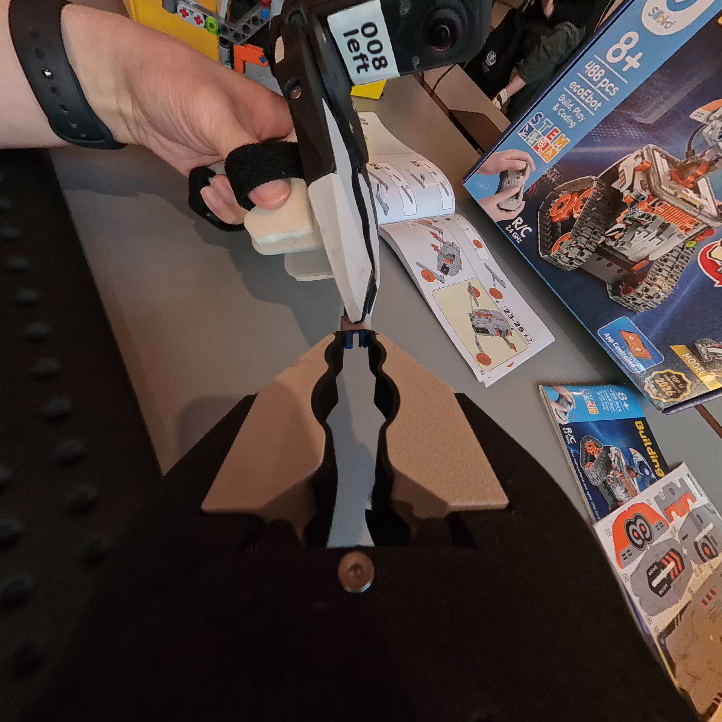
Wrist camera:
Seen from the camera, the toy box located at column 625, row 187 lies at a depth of 11 in.
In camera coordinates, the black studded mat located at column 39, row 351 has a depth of 6 in.
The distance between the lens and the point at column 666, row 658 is 8 in.
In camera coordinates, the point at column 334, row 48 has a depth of 7 in.
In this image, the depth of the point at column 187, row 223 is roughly 9 in.
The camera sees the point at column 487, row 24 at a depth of 6 in.
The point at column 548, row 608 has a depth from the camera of 2 in.
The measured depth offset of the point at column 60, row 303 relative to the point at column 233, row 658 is 5 in.
